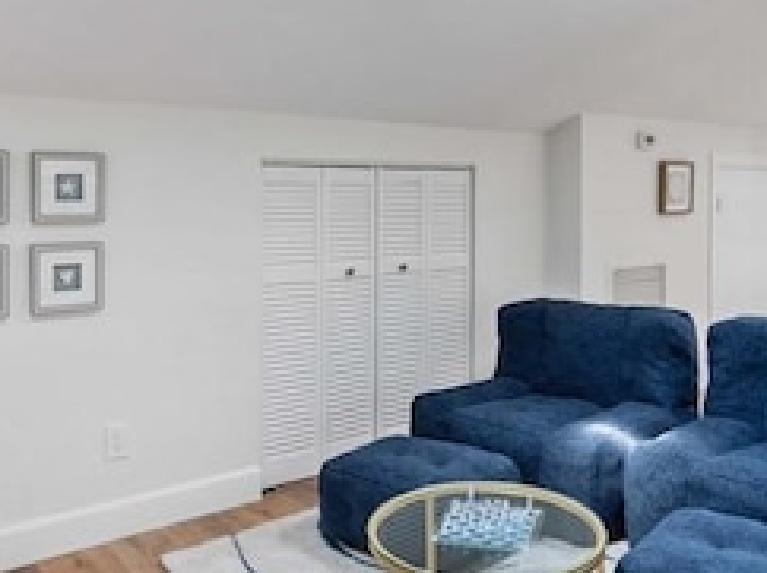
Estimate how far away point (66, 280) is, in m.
3.137
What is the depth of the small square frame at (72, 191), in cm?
314.3
